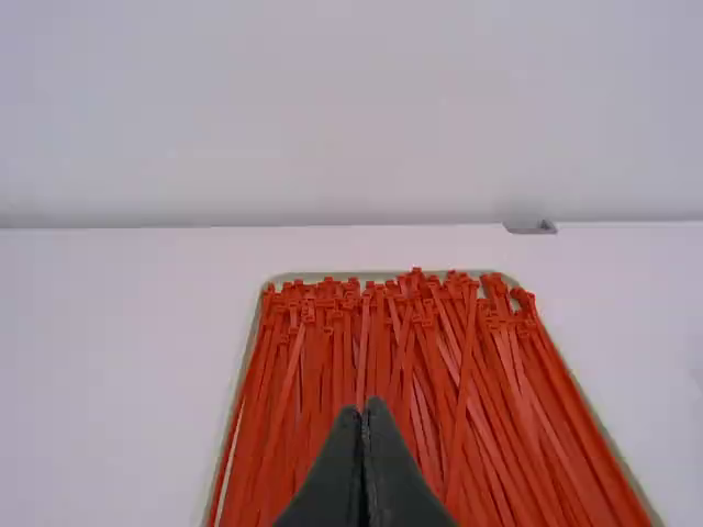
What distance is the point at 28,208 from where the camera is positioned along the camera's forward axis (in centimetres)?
55.2

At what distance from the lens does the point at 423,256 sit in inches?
19.72

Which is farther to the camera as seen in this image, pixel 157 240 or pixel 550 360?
pixel 157 240

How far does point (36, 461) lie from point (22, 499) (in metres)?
0.024

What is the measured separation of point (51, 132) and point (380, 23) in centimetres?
40.5

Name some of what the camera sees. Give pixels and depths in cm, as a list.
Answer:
- tray [330,275]: 45.2 cm

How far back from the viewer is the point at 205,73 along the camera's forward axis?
0.479 m

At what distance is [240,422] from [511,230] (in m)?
0.425

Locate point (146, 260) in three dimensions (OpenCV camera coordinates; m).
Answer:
(-0.242, -0.008, 0.482)

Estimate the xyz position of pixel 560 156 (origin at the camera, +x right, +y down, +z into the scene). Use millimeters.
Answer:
(260, -145, 554)

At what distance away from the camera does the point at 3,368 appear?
13.48 inches

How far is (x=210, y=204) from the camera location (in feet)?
1.849

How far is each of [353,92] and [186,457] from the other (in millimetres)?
410

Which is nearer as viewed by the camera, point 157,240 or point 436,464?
point 436,464

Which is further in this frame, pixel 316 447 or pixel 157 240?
pixel 157 240

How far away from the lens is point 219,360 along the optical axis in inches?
13.91

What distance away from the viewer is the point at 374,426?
7.8 centimetres

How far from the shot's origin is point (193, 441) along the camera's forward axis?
0.289 metres
